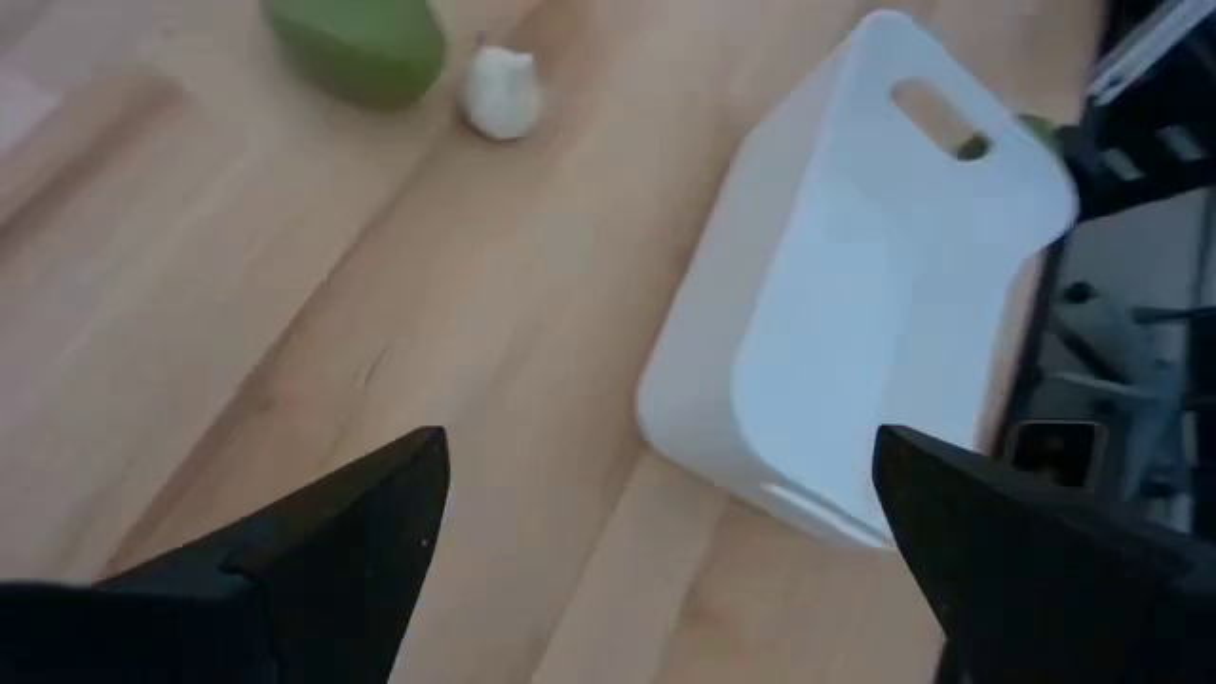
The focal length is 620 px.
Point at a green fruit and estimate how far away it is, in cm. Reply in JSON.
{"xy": [361, 44], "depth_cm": 19.9}
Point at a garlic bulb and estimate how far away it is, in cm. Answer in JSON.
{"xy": [500, 95], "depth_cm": 23.7}
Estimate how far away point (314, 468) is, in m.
0.206
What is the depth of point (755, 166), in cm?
26.8
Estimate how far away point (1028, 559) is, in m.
0.073
